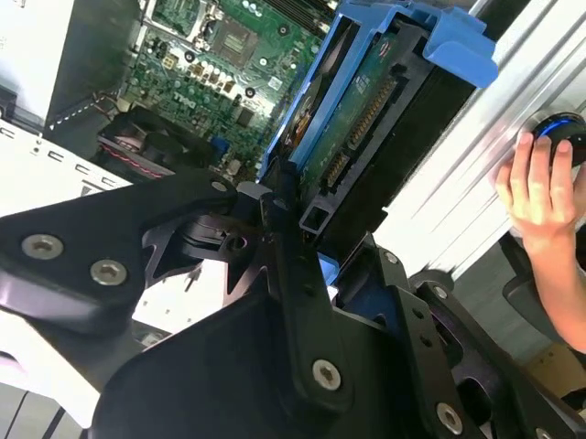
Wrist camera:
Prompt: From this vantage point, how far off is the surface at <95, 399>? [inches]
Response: 2.3

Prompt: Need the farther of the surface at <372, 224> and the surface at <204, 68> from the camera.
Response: surface at <204, 68>

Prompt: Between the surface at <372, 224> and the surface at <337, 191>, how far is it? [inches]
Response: 0.7

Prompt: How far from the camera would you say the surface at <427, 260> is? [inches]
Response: 21.9

